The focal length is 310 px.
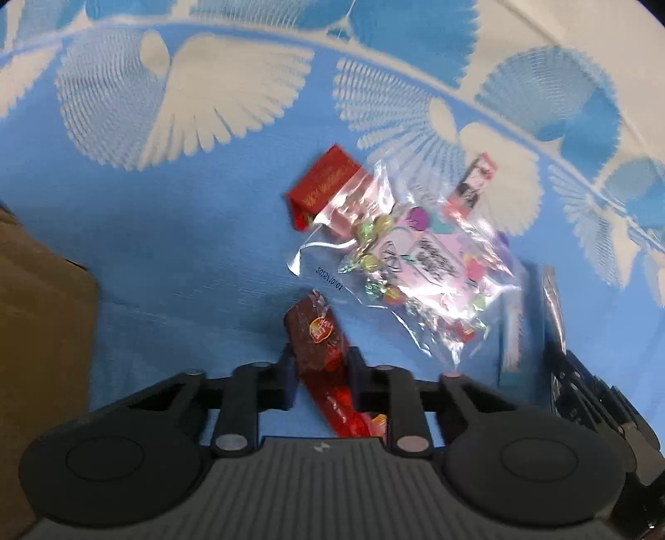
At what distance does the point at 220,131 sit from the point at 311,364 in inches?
7.82

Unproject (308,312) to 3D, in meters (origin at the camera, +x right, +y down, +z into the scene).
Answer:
(-0.008, 0.017, 0.152)

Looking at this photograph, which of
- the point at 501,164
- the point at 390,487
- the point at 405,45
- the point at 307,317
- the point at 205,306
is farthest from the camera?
the point at 501,164

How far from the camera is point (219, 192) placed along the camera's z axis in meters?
0.213

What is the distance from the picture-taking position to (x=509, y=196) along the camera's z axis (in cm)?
27.7

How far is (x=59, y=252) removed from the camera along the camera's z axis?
177 millimetres

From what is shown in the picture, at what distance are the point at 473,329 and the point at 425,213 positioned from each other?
0.095m

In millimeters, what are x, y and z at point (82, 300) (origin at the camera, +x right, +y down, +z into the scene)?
(-154, 14, 153)

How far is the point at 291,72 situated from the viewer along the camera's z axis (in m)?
0.235

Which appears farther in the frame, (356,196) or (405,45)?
(405,45)

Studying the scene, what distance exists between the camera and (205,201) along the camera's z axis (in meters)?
0.210

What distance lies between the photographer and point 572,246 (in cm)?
28.9

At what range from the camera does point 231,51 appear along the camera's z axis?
216 millimetres

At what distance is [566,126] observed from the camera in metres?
0.266

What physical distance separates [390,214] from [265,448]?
171 millimetres

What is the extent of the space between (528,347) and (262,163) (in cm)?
28.1

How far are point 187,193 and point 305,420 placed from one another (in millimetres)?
180

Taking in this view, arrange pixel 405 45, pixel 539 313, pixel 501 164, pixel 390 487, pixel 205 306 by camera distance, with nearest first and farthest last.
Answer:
pixel 390 487, pixel 205 306, pixel 405 45, pixel 539 313, pixel 501 164

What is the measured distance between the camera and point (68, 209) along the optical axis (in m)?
0.185

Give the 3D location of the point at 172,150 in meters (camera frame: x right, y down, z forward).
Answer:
(-0.123, -0.104, 0.214)

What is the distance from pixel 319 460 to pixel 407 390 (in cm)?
4.0

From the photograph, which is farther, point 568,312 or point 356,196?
point 568,312

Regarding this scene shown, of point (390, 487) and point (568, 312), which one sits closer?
point (390, 487)
